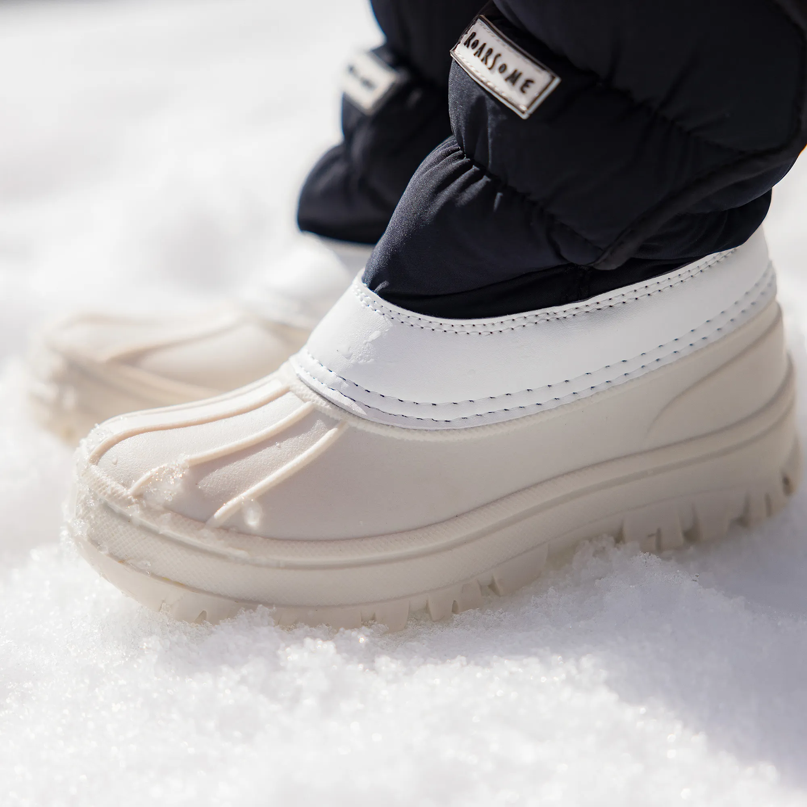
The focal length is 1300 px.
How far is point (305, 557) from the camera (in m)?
0.353
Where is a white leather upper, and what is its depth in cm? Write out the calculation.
Pixel: (525, 345)
Endpoints: (307, 381), (771, 297)
Size in the image = √((771 − 307)² + (381 − 297)²) = 472 px
Actual size ≈ 12.9 cm
Distance = focal length × actual size / size in the image = 1300 × 12.9 / 472 = 35.5 cm
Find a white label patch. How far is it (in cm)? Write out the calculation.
Pixel: (503, 67)
Endpoints: (462, 34), (543, 101)
Size in the image = √((543 − 462)² + (101 − 34)²) = 105 px
Actual size ≈ 2.6 cm
Distance = focal length × actual size / size in the image = 1300 × 2.6 / 105 = 32.2 cm
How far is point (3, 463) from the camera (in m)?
0.438
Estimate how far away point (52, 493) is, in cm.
43.0
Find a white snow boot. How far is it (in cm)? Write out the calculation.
Pixel: (453, 451)
Endpoints: (75, 536), (792, 377)
Size in the image = √((792 − 75)² + (536 − 377)²) = 734 px
Actual size ≈ 20.3 cm
Distance = focal length × actual size / size in the image = 1300 × 20.3 / 734 = 36.0 cm
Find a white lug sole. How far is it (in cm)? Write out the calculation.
Pixel: (459, 544)
Endpoints: (114, 583), (798, 476)
Size in the image = √((798 − 114)² + (583 − 476)²) = 692 px
Actual size ≈ 19.5 cm
Distance = focal length × actual size / size in the image = 1300 × 19.5 / 692 = 36.6 cm
